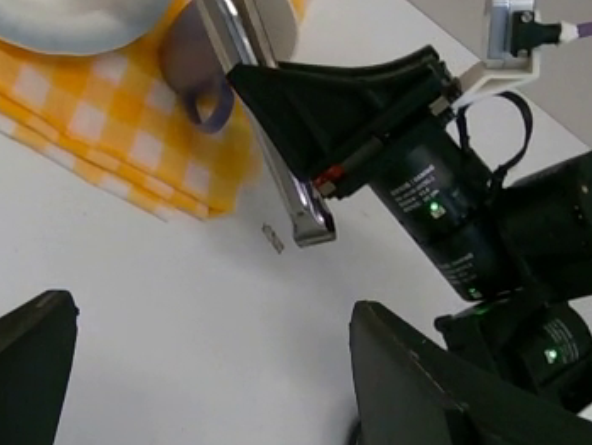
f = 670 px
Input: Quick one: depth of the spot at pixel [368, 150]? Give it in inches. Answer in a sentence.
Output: The spot at pixel [368, 150] has a depth from the camera of 15.3 inches.
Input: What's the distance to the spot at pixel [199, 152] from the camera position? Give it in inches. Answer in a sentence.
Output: The picture puts the spot at pixel [199, 152] at a depth of 21.8 inches.
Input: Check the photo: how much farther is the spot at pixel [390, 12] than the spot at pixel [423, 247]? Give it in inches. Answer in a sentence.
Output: The spot at pixel [390, 12] sits deeper in the scene than the spot at pixel [423, 247], by 11.9 inches.
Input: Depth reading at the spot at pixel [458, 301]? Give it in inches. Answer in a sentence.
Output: Relative to the camera, the spot at pixel [458, 301] sits at a depth of 29.4 inches.
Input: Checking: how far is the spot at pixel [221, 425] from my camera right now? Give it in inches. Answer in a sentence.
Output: The spot at pixel [221, 425] sits 22.0 inches from the camera.
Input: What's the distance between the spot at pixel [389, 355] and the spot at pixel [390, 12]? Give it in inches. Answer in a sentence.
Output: The segment joining the spot at pixel [389, 355] and the spot at pixel [390, 12] has a length of 26.3 inches.
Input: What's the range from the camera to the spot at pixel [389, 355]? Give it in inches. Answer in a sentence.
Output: Measured from the camera, the spot at pixel [389, 355] is 4.2 inches away.
